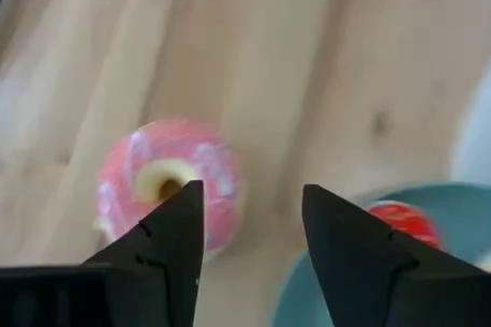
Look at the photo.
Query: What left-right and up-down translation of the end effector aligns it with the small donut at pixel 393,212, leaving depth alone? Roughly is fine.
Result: 75mm right / 42mm down
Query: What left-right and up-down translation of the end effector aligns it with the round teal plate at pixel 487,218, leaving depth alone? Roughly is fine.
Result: 131mm right / 50mm down
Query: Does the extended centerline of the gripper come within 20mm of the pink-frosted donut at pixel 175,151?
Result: Nope
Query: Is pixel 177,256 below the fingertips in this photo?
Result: Yep
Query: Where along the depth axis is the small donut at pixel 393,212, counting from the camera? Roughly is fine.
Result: 177mm
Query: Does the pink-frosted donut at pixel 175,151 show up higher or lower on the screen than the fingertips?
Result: Higher
